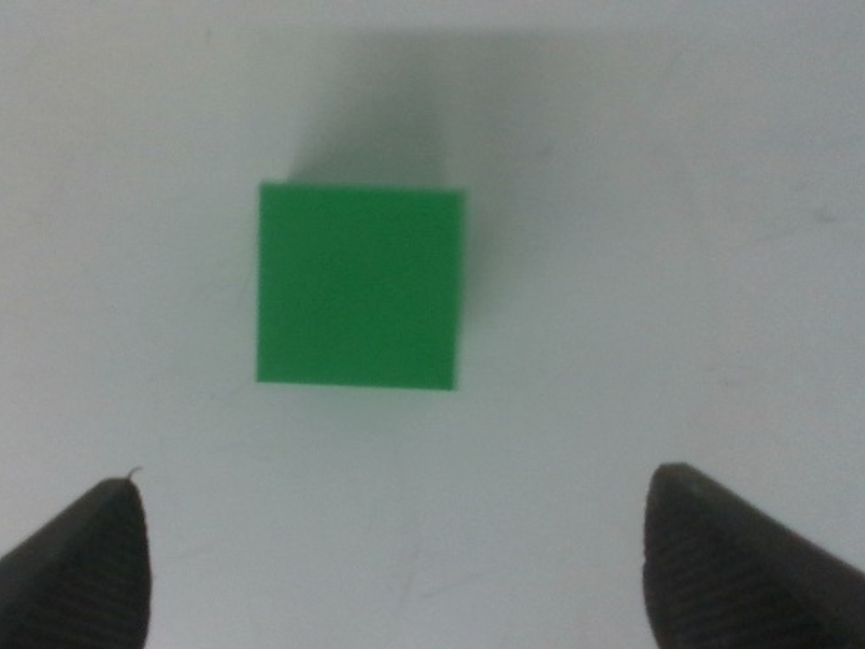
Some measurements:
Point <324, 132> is 0.000 m above the tabletop.
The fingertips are 0.133 m off the tabletop.
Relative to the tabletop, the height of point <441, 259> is 0.050 m.
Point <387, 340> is 0.050 m above the tabletop.
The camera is 0.246 m above the tabletop.
